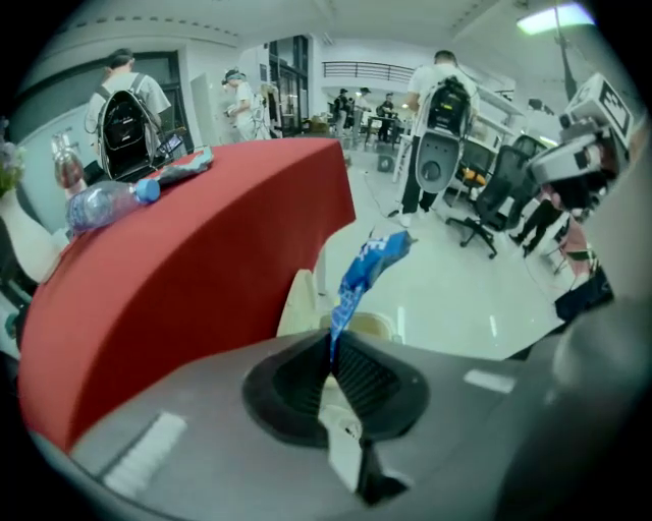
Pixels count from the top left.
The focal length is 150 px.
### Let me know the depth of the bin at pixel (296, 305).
About 0.238 m from the camera.

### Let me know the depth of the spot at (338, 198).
About 0.438 m from the camera.

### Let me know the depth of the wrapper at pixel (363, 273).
About 0.095 m from the camera.

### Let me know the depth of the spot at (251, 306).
About 0.140 m from the camera.

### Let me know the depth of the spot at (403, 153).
About 1.924 m from the camera.

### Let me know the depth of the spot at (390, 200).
About 1.751 m from the camera.

